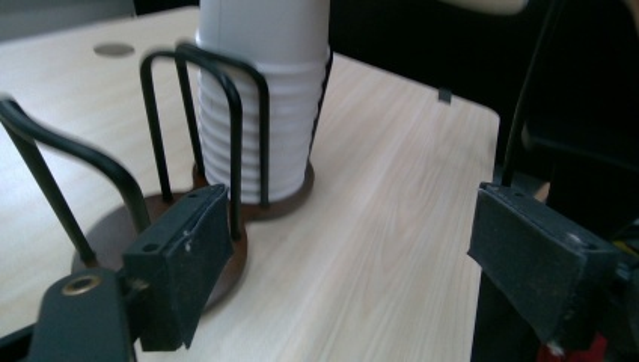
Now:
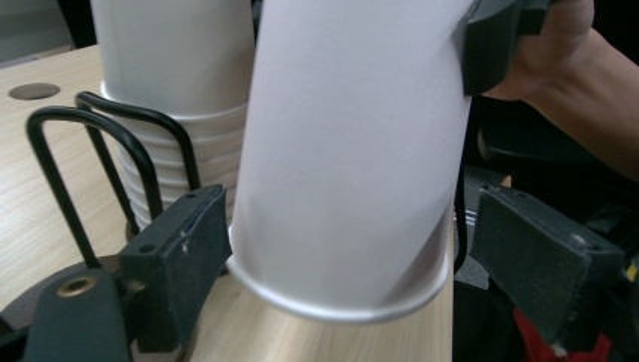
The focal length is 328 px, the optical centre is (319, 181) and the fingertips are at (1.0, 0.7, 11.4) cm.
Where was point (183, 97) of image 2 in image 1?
[269, 48]
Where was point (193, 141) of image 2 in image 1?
[271, 91]
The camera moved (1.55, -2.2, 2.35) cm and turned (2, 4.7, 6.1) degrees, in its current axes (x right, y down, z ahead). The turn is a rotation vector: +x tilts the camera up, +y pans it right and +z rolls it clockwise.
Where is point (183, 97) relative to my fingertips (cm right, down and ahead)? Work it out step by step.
Match in image 1: (269, 48)
Lens distortion: small
Corrected for the turn = (269, 48) rotated by (-2, -4.7, -6.1) degrees = (229, 66)
Shift in x = 229 - 183 = 46 px
Pixels from centre = 229 - 319 = -90 px
Depth = (focal length * move right - pixels from centre * move ahead) / shift = (328 * 1.55 - (-90) * 2.35) / 46 = (508.4 - (-211.5)) / 46 = 719.9 / 46 = 15.7 cm
Right of the camera = (x - centre x) * depth / focal length = (183 - 319) * 15.7 / 328 = -6.5 cm
Down from the camera = (y - centre y) * depth / focal length = (97 - 181) * 15.7 / 328 = -4.0 cm
Offset = (right, down, depth) - fingertips = (-6.5, -4.0, 15.7) - (1.0, 0.7, 11.4) = (-7.5, -4.7, 4.3) cm
Between the fingers? no
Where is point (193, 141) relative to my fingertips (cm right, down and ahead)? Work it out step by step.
Match in image 1: (271, 91)
Lens distortion: small
Corrected for the turn = (271, 91) rotated by (-2, -4.7, -6.1) degrees = (235, 109)
Shift in x = 235 - 193 = 42 px
Pixels from centre = 235 - 319 = -84 px
Depth = (focal length * move right - pixels from centre * move ahead) / shift = (328 * 1.55 - (-84) * 2.35) / 42 = (508.4 - (-197.4)) / 42 = 705.8 / 42 = 16.8 cm
Right of the camera = (x - centre x) * depth / focal length = (193 - 319) * 16.8 / 328 = -6.5 cm
Down from the camera = (y - centre y) * depth / focal length = (141 - 181) * 16.8 / 328 = -2.0 cm
Offset = (right, down, depth) - fingertips = (-6.5, -2.0, 16.8) - (1.0, 0.7, 11.4) = (-7.5, -2.7, 5.4) cm
Between the fingers? no
